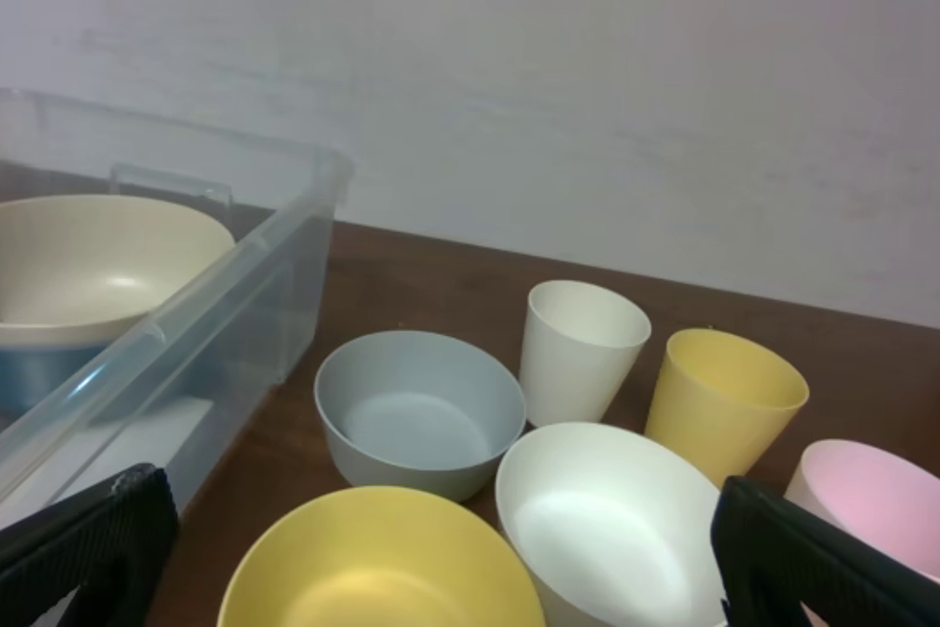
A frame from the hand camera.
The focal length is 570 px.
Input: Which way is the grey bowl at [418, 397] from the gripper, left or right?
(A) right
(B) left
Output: B
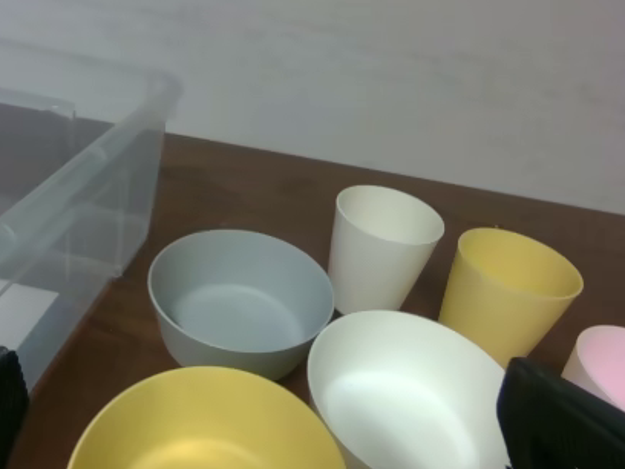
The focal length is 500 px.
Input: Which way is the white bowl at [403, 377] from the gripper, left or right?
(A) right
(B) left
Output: A
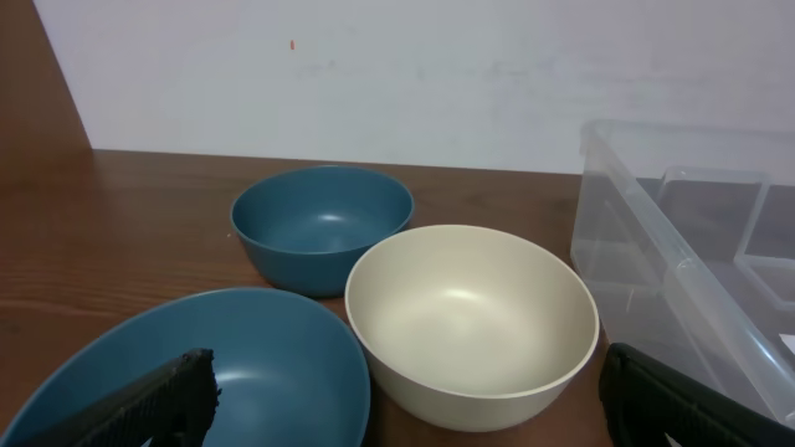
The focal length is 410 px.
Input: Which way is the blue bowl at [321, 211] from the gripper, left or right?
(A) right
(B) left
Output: B
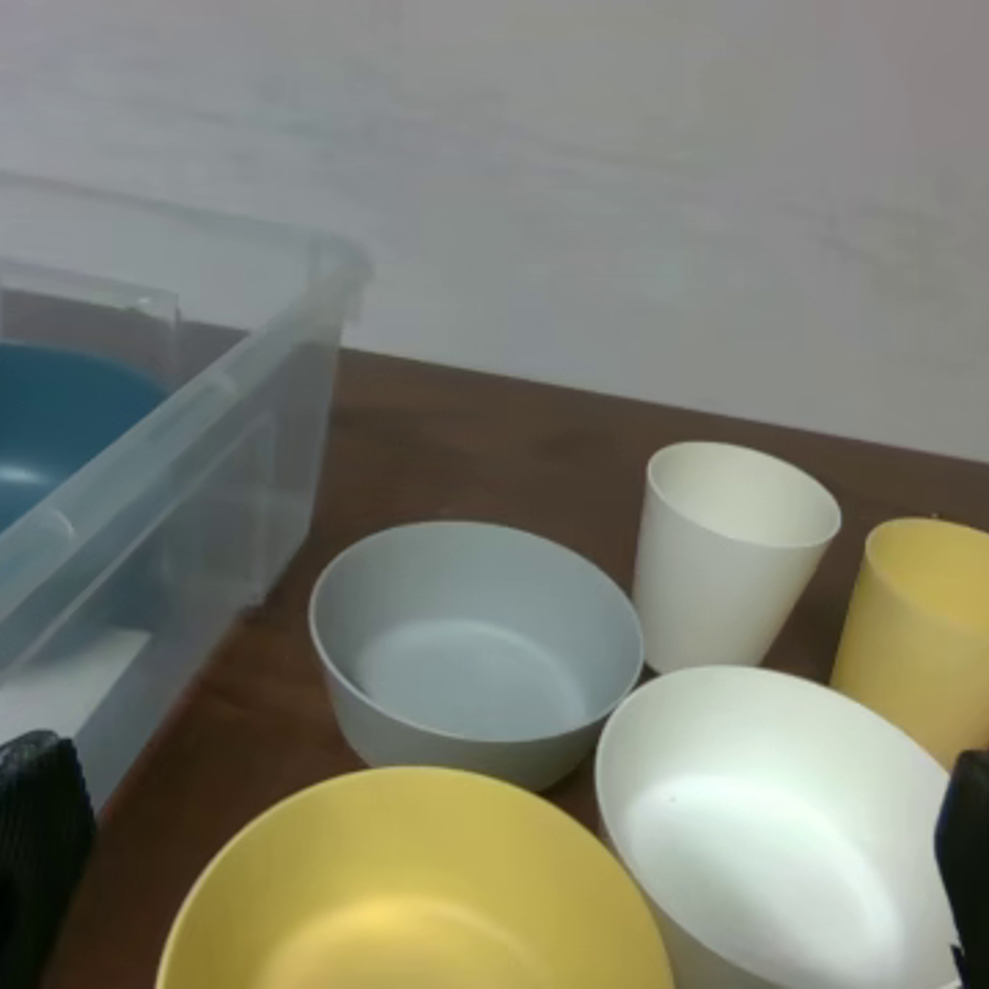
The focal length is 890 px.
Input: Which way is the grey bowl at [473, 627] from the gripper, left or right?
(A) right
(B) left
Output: B
